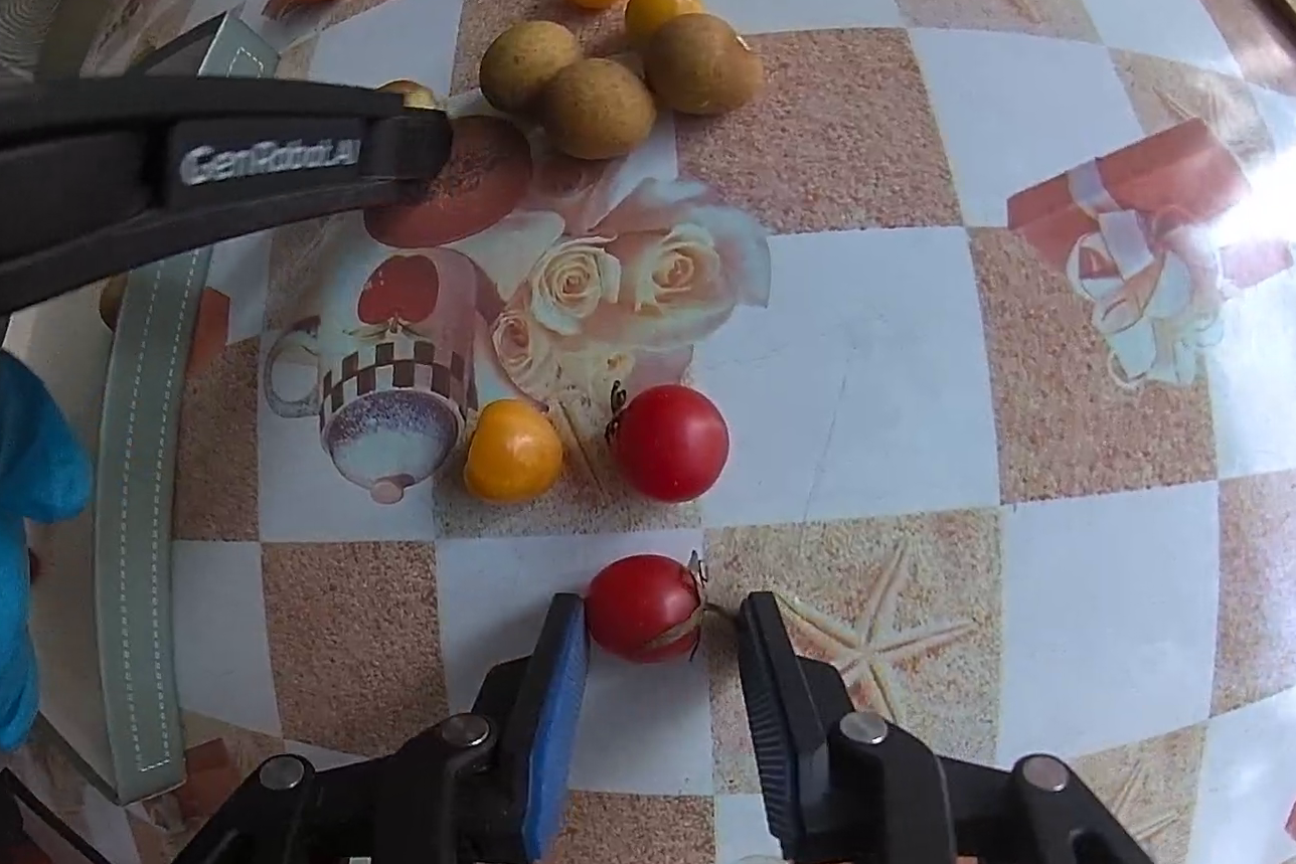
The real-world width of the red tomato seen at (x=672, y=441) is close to 1 inch.
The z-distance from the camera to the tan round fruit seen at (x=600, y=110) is 5 inches.
